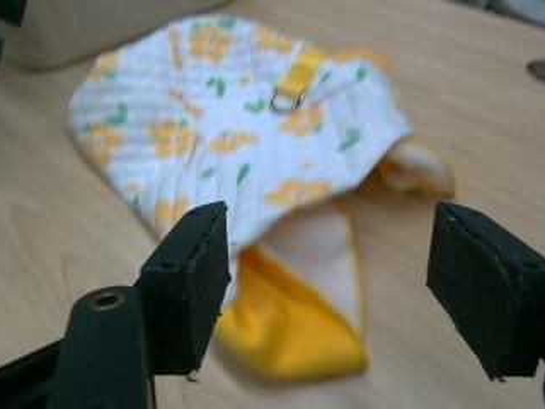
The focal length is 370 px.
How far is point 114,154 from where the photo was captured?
0.767 ft

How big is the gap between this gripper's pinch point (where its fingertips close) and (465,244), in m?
0.041

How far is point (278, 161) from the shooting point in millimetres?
195

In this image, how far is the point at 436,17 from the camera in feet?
1.275

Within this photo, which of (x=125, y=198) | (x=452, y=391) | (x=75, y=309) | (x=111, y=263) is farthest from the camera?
(x=125, y=198)

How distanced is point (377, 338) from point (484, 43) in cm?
32.6

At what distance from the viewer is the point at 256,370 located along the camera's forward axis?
163mm

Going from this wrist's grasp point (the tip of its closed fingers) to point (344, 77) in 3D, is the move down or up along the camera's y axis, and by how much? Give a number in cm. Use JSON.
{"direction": "up", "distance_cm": 8.4}

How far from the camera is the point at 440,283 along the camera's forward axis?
93 mm

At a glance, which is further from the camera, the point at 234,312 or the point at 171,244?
the point at 234,312

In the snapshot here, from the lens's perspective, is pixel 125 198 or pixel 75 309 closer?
pixel 75 309

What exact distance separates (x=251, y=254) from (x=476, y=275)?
121 millimetres

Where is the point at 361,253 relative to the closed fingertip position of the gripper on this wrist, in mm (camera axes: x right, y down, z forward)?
(33, 20, 88)

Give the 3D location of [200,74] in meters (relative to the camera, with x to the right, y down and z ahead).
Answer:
(-0.048, -0.088, 0.254)

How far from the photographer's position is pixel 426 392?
15.3 cm

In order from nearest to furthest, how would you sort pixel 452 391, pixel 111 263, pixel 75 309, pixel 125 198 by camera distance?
pixel 75 309 < pixel 452 391 < pixel 111 263 < pixel 125 198

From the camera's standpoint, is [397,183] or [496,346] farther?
[397,183]

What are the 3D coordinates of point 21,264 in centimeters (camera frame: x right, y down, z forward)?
(-13.3, 3.2, 20.5)

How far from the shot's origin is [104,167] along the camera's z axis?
234mm

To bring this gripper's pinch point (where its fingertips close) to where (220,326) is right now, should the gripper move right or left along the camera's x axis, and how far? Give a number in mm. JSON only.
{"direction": "left", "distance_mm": 37}

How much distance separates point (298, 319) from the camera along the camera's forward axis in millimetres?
169

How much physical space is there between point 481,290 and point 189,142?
194mm

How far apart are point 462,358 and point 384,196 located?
10.0 centimetres

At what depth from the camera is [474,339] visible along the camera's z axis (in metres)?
0.078

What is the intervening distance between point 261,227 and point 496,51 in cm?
32.5

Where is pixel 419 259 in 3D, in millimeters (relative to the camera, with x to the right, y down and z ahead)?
(80, 30, 195)

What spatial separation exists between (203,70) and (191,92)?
1.9 centimetres
